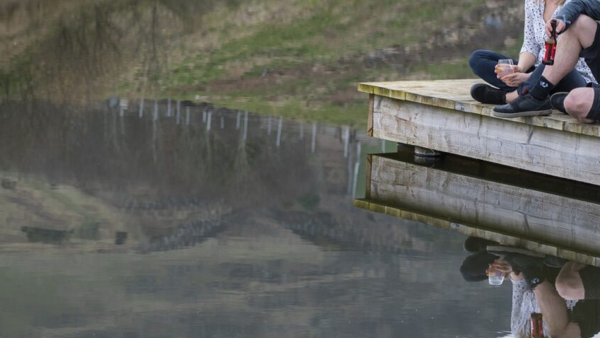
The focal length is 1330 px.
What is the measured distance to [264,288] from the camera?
7823 mm

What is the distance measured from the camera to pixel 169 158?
1088cm

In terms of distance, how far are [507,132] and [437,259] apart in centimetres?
226

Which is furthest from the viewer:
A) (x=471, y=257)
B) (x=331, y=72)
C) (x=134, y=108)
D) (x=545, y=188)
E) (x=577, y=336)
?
(x=331, y=72)

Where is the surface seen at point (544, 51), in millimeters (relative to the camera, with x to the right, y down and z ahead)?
(1880, -901, 10306)

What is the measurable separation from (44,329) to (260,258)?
1.84 m

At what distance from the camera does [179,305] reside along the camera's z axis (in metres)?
7.48

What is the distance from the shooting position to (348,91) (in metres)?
14.4

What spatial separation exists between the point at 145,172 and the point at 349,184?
162 cm

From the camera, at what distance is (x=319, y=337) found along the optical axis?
7135mm

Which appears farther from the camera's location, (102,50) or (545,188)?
(102,50)

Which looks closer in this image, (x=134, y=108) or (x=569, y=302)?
(x=569, y=302)

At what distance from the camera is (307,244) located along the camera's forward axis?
29.1ft

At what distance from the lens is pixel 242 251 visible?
8593 mm

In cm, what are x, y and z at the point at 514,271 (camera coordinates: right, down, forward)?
(133, 63, 839)

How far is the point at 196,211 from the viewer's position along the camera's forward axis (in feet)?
31.1

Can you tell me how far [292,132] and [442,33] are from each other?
7336 millimetres

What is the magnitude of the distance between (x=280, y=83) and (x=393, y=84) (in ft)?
10.7

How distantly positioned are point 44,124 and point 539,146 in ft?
14.7

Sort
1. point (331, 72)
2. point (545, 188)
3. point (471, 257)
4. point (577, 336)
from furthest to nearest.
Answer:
point (331, 72)
point (545, 188)
point (471, 257)
point (577, 336)

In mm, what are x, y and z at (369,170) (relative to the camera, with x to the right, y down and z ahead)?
(576, 14, 11141)

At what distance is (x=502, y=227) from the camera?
9.48 metres

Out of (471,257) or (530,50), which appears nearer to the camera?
(471,257)
